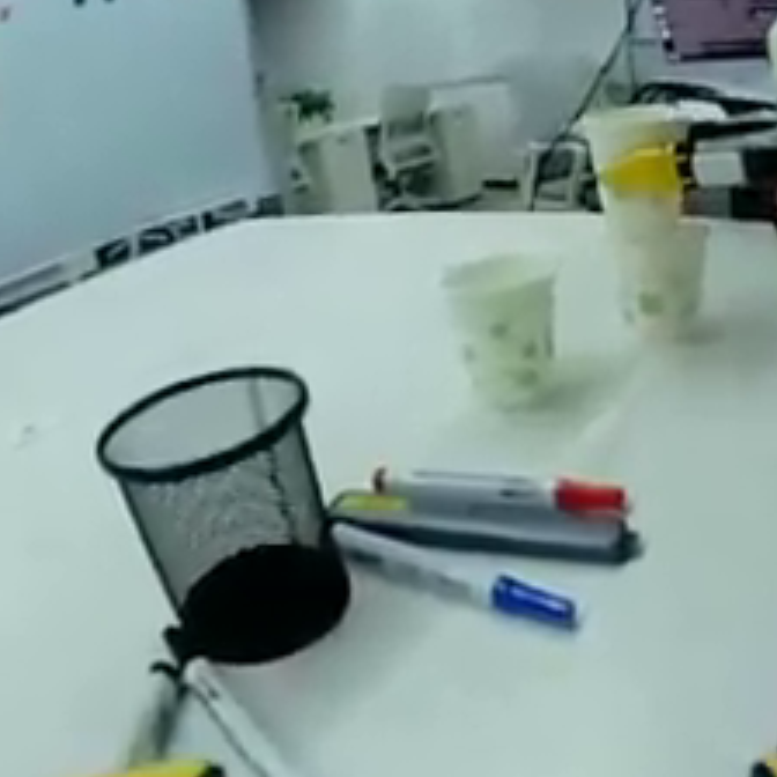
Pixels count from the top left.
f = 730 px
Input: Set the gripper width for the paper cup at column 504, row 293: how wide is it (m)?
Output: About 0.058 m.
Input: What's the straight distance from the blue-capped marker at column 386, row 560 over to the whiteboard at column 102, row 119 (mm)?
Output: About 1349 mm.
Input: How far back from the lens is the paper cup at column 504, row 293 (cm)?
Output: About 41.6 cm.
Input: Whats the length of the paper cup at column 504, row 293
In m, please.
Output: About 0.098 m.
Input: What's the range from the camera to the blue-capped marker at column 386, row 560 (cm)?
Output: About 32.6 cm.
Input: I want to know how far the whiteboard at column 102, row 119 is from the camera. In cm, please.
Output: About 124.0 cm.
